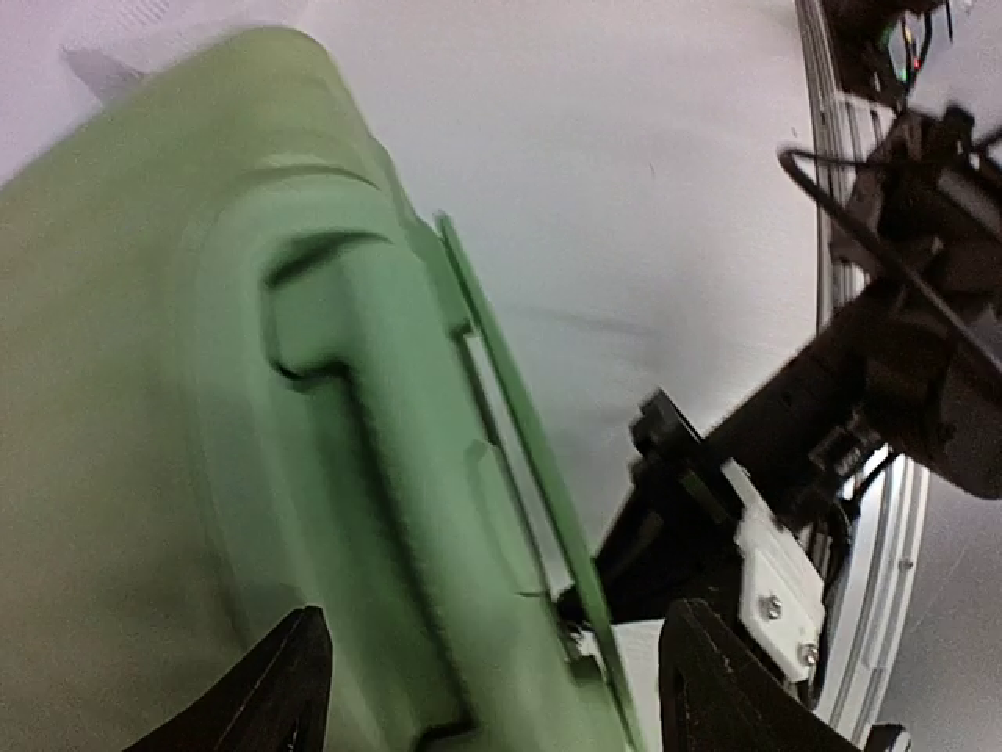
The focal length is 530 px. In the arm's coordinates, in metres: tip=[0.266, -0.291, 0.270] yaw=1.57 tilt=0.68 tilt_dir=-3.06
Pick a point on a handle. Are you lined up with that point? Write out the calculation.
Handle: pixel (368, 408)
Where the gripper would land, going straight down: (493, 609)
Offset right in the image ≈ -0.032 m
Offset up in the image ≈ 0.051 m
Image right, in the arm's axes = (cos(yaw), sin(yaw)) = (cos(1.57), sin(1.57)) = (0.001, 1.000)
Image up, in the arm's axes = (-sin(yaw), cos(yaw)) = (-1.000, 0.001)
Move = offset right × image right + offset up × image up = -0.032 × (0.001, 1.000) + 0.051 × (-1.000, 0.001) = (-0.051, -0.032) m
Goal = tip + move = (0.266, -0.291) + (-0.051, -0.032) = (0.215, -0.323) m
Distance to move = √((-0.051)² + (-0.032)²) = 0.060 m
Lined up (within 0.02 m)? 0.060 ≥ 0.02, so no
